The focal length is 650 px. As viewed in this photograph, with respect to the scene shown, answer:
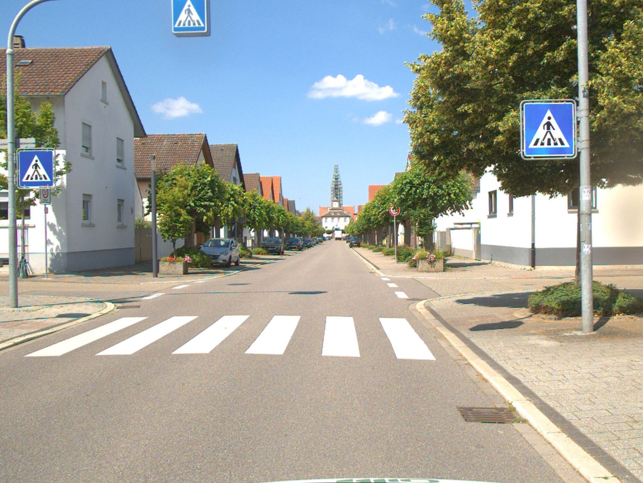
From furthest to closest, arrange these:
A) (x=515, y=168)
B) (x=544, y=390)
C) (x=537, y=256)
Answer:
(x=537, y=256)
(x=515, y=168)
(x=544, y=390)

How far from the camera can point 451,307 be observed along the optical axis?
13.8 metres

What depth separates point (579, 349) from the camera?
8.39m

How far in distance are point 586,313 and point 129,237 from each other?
2746 cm

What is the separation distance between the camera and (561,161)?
11.0 meters

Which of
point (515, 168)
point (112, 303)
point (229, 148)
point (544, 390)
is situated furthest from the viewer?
point (229, 148)

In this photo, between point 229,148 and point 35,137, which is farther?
point 229,148

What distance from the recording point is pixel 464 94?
11.2 meters

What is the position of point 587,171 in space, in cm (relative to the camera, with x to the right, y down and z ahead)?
(478, -120, 1144)

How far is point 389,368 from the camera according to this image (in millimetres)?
7861

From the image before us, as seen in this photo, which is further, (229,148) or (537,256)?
(229,148)

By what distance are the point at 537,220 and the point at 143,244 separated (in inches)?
829

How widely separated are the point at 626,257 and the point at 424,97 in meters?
16.5

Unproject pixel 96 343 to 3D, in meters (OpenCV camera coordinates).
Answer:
(-3.43, 1.48, 10.11)

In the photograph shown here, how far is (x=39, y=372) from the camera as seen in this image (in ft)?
26.0

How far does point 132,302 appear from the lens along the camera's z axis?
16014 millimetres

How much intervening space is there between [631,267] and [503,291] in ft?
35.3

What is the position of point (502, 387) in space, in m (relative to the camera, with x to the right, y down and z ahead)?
(1.92, 1.47, 6.79)

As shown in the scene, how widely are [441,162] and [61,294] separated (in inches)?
438

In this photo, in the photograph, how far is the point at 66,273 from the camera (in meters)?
26.0

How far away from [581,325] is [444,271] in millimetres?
17907

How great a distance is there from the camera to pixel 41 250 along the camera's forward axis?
2602 centimetres

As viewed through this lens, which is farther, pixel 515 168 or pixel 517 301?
pixel 517 301
